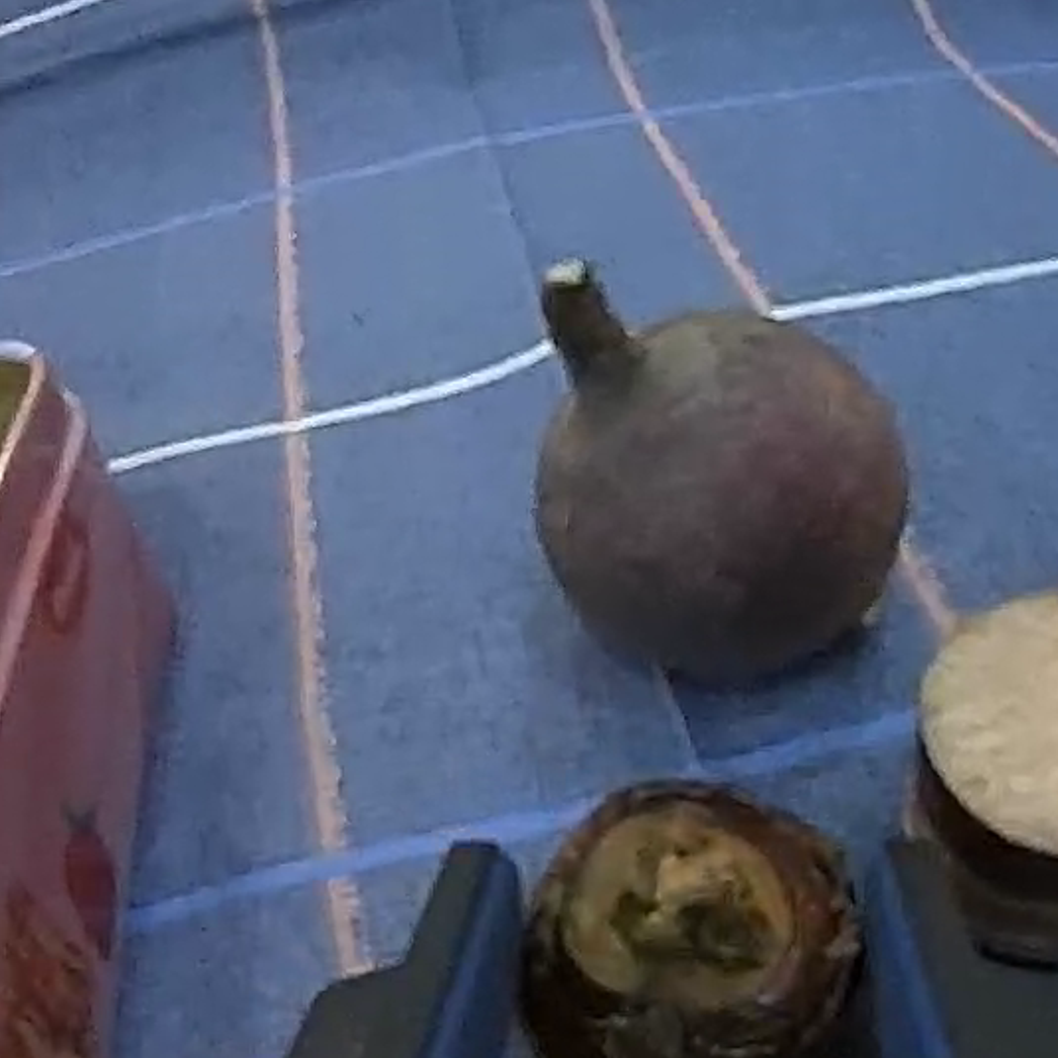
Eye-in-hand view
Quick check: is the purple fruit at 718,463 less than 100 millimetres wide? Reply YES or NO. Answer: YES
Centring the purple fruit at 718,463 horizontally in the frame: does it need to travel right or left? Answer: left
